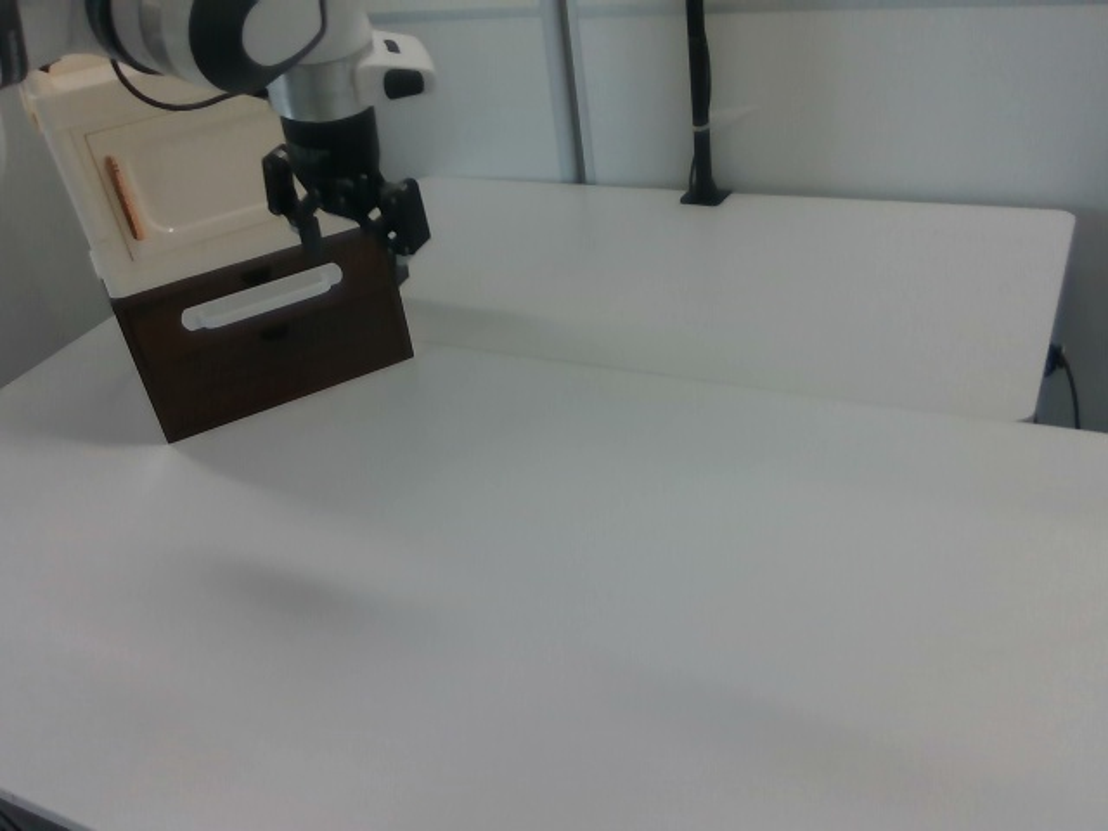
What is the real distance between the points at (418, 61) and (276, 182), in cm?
18.1
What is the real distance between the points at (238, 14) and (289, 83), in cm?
11.5
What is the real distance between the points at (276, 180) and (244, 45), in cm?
23.4
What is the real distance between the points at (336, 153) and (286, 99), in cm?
5.7
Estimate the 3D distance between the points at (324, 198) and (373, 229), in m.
0.05
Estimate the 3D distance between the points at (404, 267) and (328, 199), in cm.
8.5
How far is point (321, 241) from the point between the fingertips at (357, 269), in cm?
4.6
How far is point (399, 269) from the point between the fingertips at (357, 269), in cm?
5.5
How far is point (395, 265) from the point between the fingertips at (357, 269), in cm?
5.6
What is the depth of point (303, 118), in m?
0.81
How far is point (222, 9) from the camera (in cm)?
66.8
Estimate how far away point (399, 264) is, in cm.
91.8
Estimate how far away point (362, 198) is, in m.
0.88
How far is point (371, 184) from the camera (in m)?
0.87
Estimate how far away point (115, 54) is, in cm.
73.2
